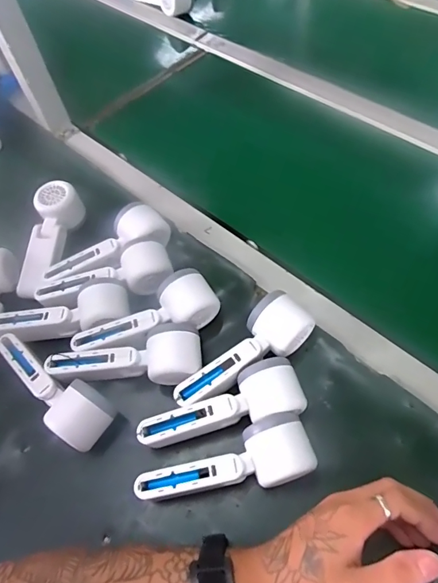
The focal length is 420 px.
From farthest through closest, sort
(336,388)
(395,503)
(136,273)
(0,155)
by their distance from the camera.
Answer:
(0,155) → (136,273) → (336,388) → (395,503)

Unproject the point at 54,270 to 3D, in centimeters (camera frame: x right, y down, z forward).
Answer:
(-20.9, -2.6, 53.1)

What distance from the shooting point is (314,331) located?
48.9 centimetres

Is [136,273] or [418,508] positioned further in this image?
[136,273]

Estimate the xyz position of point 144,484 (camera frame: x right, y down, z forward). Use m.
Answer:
(-0.070, 0.182, 0.392)

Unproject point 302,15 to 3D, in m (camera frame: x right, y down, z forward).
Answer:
(0.205, -0.676, 1.043)

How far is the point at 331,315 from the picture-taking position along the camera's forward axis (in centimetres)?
50.4

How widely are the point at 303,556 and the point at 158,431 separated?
0.170 metres

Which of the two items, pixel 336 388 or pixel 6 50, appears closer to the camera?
pixel 336 388

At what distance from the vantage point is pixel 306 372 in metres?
0.468

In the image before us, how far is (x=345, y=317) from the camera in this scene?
0.503 meters

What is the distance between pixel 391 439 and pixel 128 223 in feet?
1.281

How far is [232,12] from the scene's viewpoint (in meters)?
1.104

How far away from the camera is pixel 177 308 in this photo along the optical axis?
0.471m

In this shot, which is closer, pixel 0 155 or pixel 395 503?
pixel 395 503

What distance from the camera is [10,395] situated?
1.627 ft

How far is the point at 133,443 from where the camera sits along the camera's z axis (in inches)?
17.57

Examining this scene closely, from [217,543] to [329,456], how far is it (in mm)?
138

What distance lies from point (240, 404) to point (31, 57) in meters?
0.591

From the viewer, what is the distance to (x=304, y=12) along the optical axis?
1033mm

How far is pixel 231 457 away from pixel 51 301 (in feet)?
0.937

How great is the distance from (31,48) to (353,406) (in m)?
0.667

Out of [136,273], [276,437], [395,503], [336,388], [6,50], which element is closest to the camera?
[395,503]
